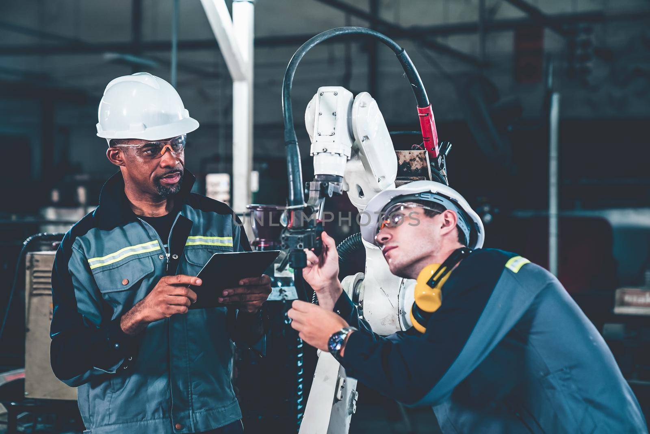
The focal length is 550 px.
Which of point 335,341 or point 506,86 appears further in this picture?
point 506,86

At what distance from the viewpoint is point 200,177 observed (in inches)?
442

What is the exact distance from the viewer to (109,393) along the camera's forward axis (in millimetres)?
1549

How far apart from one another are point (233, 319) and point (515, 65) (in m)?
9.89

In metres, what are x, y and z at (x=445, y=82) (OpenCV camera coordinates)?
(2.34, -2.62, 10.70)

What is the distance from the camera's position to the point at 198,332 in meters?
1.66

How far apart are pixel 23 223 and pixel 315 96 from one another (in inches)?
106

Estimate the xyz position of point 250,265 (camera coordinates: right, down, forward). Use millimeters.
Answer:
(-213, 139, 1560)

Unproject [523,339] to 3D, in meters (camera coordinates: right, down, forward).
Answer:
(0.49, 0.30, 1.36)

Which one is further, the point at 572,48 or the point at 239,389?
the point at 572,48

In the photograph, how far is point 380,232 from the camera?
1.62 m

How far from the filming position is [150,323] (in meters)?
1.55

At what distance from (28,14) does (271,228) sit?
1237cm

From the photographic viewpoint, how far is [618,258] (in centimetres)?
925

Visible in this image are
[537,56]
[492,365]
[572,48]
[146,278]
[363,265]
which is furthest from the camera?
[537,56]

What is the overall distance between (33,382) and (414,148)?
204 centimetres

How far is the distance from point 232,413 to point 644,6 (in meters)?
10.7

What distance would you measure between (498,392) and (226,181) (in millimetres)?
9218

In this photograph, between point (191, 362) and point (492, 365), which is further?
point (191, 362)

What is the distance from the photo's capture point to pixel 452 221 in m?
1.56

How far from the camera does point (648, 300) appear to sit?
3.89 m

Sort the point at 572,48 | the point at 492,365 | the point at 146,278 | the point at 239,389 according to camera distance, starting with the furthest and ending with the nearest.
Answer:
the point at 572,48, the point at 239,389, the point at 146,278, the point at 492,365

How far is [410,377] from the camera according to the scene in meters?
1.28
